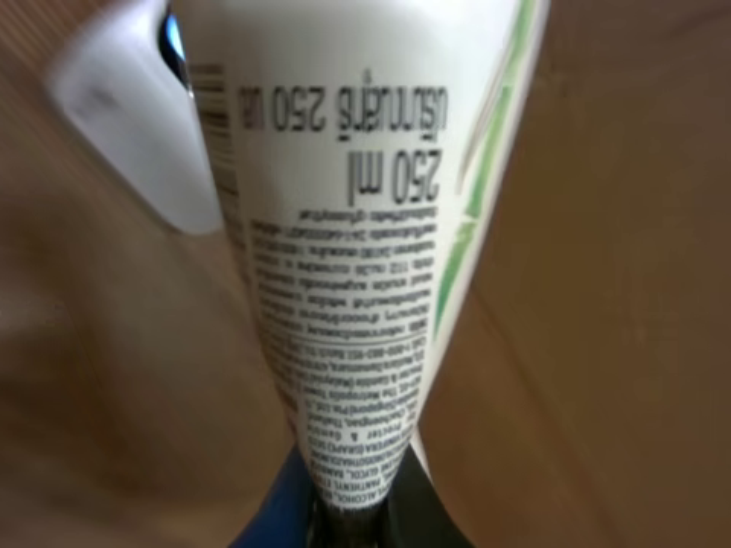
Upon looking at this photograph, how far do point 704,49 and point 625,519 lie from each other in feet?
1.68

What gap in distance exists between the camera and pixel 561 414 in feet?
1.55

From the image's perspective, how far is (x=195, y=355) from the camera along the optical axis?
0.25 metres

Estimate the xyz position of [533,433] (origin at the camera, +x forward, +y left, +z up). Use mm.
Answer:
(451, -152, -144)

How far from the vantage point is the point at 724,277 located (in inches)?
11.41

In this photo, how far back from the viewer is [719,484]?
16.58 inches

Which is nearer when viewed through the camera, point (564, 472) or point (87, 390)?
point (87, 390)

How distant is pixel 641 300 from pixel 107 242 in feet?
1.06

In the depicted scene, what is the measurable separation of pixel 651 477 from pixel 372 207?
52.7cm

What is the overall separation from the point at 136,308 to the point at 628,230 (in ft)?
0.92

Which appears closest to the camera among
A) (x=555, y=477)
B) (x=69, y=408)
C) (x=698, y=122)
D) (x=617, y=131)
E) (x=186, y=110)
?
(x=186, y=110)

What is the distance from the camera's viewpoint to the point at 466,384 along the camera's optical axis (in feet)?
1.28

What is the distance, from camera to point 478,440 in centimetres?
39.9

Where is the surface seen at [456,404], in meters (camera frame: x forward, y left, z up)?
(0.382, -0.069, -0.100)

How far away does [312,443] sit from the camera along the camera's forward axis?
2.65 inches

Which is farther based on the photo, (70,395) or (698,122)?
(698,122)

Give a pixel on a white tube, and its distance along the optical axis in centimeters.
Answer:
[357, 230], 5.5 centimeters

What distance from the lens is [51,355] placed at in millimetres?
208
